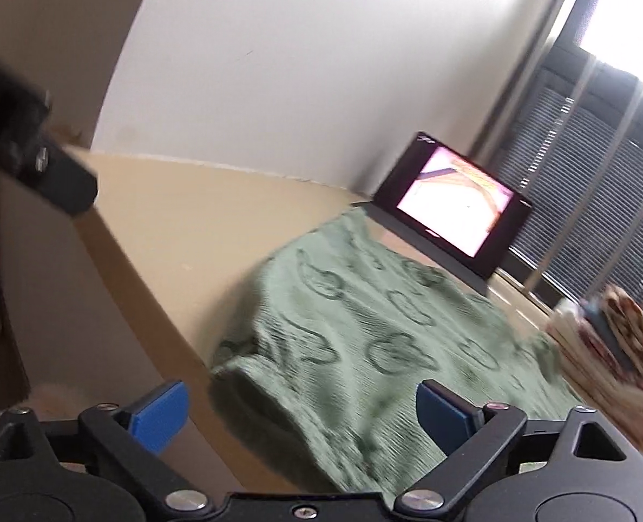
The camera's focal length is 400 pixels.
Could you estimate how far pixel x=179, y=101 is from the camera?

Approximately 435 mm.

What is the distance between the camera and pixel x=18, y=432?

Approximately 65 mm.

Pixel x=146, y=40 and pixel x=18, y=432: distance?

Approximately 414 mm.

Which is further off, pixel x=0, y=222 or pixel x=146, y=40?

Pixel x=0, y=222.

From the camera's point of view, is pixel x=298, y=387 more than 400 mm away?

No.

